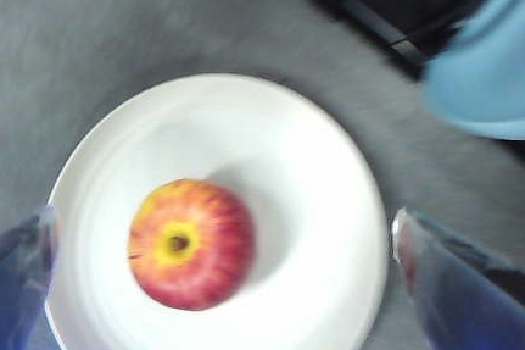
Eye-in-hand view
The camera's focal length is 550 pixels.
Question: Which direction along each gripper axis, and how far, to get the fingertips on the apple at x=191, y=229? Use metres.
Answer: The gripper should go 0.019m left, 0.080m down and 0.122m forward.

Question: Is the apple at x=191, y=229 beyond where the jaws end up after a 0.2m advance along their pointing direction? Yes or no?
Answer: no

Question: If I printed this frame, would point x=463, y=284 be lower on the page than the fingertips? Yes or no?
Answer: Yes.

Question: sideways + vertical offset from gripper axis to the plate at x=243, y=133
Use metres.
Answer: The alignment correction needed for the plate at x=243, y=133 in gripper coordinates is 0.009m right and 0.063m down.

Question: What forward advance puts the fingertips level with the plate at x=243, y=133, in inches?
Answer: About 8.2in, forward only.

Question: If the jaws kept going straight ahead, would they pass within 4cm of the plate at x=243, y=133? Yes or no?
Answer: no

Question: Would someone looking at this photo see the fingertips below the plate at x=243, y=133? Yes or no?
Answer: Yes.

